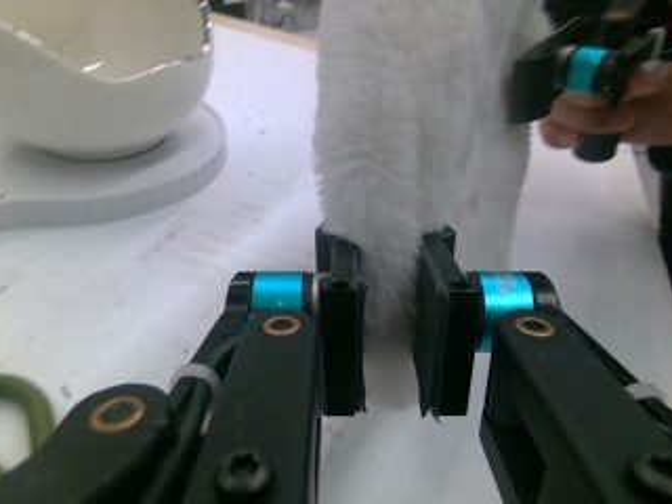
The camera's distance to the fur at pixel (421, 137) comes out to 10 cm.
Of the surface at (91, 24) and the surface at (387, 76), nearest the camera position is the surface at (387, 76).
Measured from the camera, the surface at (213, 164) is 29 cm away.
